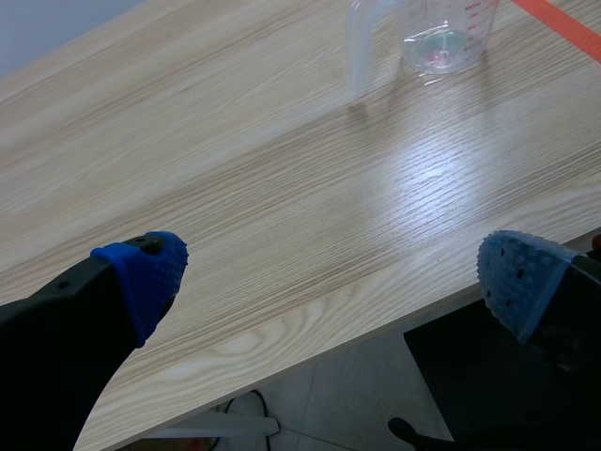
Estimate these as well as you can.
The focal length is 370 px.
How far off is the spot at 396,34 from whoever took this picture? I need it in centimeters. 37.1 centimeters.
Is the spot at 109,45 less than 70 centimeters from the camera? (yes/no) Yes.
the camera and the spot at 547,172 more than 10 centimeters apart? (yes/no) Yes.
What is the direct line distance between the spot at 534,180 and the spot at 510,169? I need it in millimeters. 18 millimeters.
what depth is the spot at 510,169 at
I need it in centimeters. 27.0 centimeters.
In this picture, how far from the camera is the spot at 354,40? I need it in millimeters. 295 millimeters.
